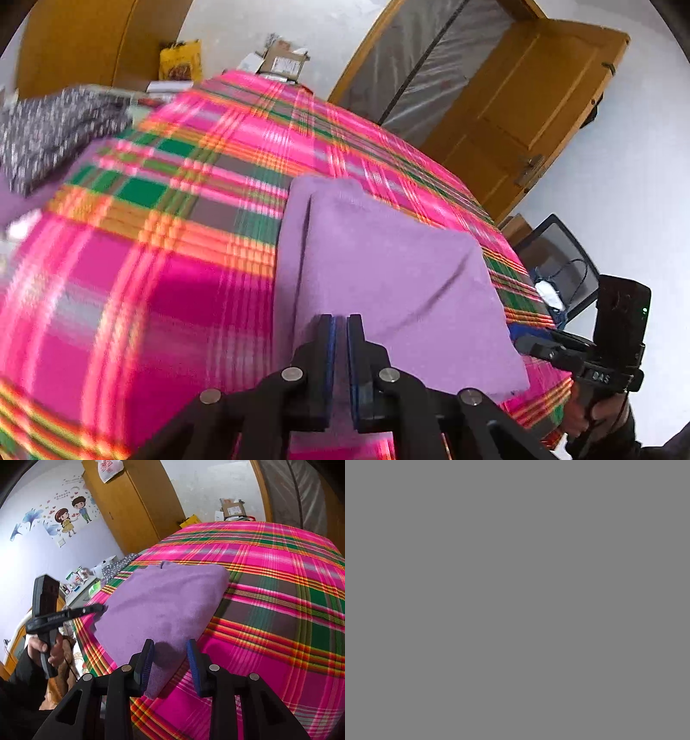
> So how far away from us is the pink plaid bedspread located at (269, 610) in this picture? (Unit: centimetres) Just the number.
14.4
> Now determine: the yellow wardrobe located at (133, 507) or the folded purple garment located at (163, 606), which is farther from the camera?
yellow wardrobe
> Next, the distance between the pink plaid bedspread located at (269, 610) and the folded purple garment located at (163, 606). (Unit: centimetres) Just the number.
14.2
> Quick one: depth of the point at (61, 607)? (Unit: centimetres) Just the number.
109.7
